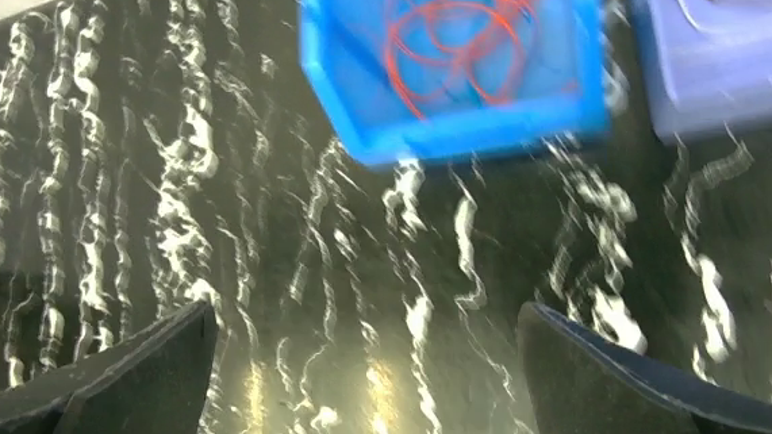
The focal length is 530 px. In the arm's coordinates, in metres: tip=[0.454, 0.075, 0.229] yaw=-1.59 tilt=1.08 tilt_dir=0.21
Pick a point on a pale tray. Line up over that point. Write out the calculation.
Pale tray: at (733, 64)
Where the gripper would land: (499, 323)
Error right in the image: about 0.142 m
Error up in the image: about 0.146 m
Image right, in the arm's axes = (cos(yaw), sin(yaw)) = (cos(-1.59), sin(-1.59)) = (-0.019, -1.000)
Image up, in the arm's axes = (-sin(yaw), cos(yaw)) = (1.000, -0.019)
Move = error right * image right + error up * image up = 0.142 * (-0.019, -1.000) + 0.146 * (1.000, -0.019) = (0.143, -0.145) m
Goal = tip + move = (0.454, 0.075) + (0.143, -0.145) = (0.597, -0.070) m
Length of the move = sqrt(0.143^2 + (-0.145)^2) = 0.204 m
Lined up to begin with (within 0.02 m)? 0.204 >= 0.02, so no
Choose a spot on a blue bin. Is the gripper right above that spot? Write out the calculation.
Blue bin: at (340, 77)
Where the gripper would land: (499, 323)
Error right in the image: about -0.069 m
Error up in the image: about 0.141 m
Image right, in the arm's axes = (cos(yaw), sin(yaw)) = (cos(-1.59), sin(-1.59)) = (-0.019, -1.000)
Image up, in the arm's axes = (-sin(yaw), cos(yaw)) = (1.000, -0.019)
Move = error right * image right + error up * image up = -0.069 * (-0.019, -1.000) + 0.141 * (1.000, -0.019) = (0.142, 0.066) m
Goal = tip + move = (0.454, 0.075) + (0.142, 0.066) = (0.596, 0.141) m
Length of the move = sqrt(0.142^2 + 0.066^2) = 0.157 m
Lined up (within 0.02 m)? 0.157 >= 0.02, so no
